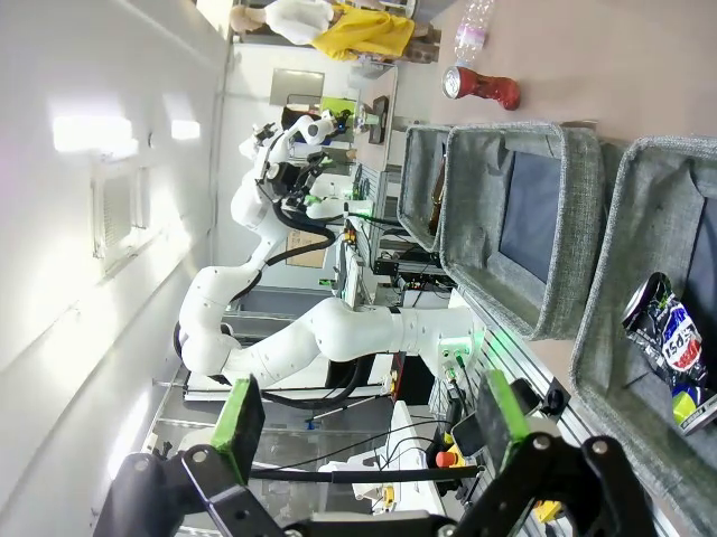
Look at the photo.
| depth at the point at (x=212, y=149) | 200.3 in. |
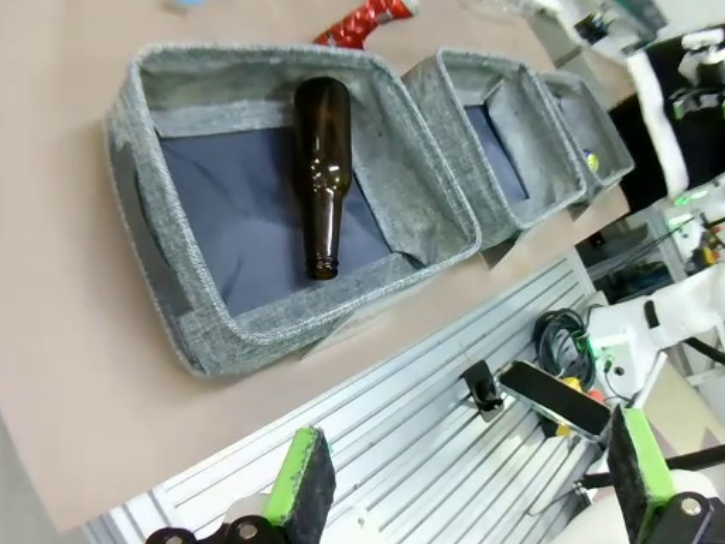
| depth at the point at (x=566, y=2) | 74.3 in. |
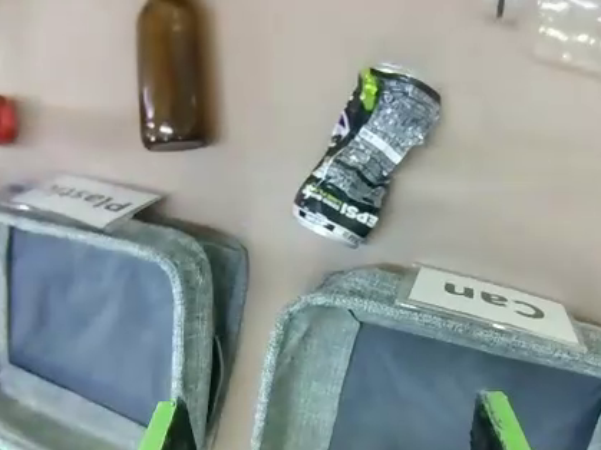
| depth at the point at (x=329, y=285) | 12.9 in. |
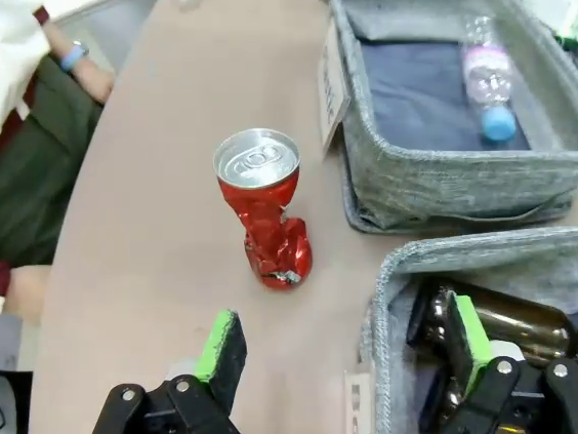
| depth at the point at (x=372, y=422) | 6.7 in. |
